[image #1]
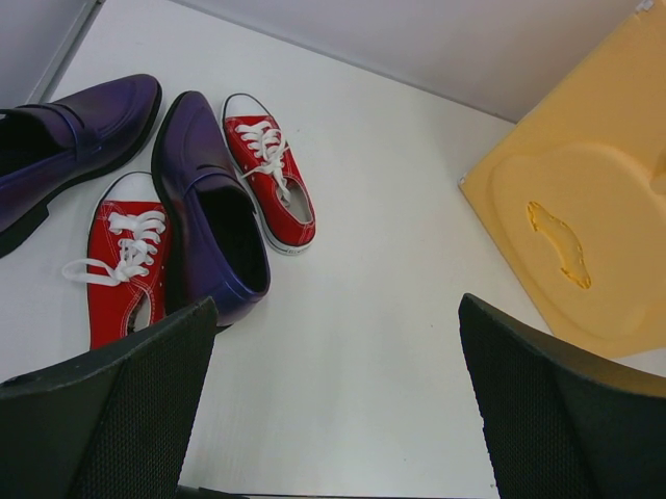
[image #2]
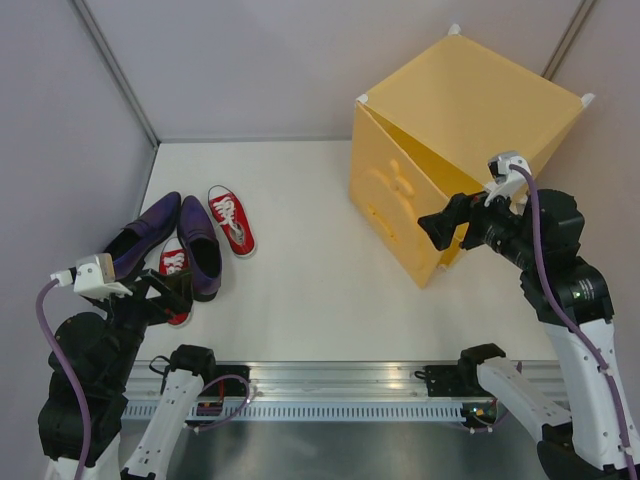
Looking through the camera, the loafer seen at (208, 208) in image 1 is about 42 centimeters away.
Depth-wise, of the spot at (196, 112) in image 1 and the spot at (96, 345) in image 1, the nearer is the spot at (96, 345) in image 1.
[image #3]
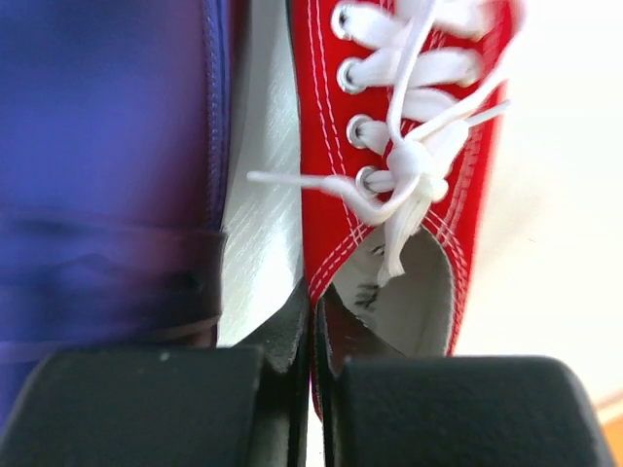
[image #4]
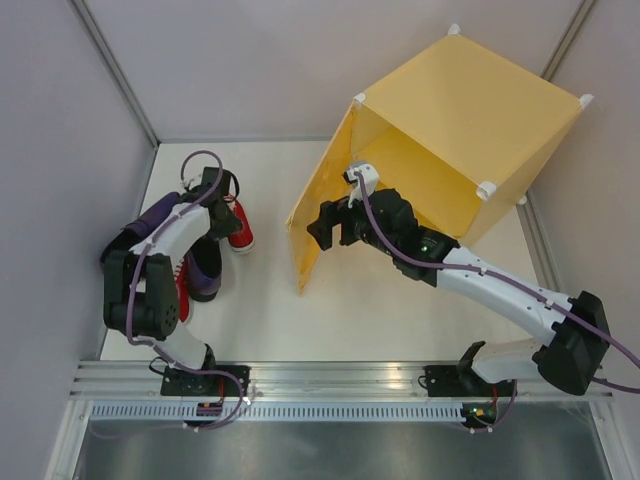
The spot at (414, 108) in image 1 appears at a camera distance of 78 centimeters.
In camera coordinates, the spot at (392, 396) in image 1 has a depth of 50 centimeters.
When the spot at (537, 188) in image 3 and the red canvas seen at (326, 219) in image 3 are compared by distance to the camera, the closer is the red canvas seen at (326, 219) in image 3.
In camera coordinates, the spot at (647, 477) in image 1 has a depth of 6 centimeters.
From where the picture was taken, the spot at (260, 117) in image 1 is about 57 centimeters away.
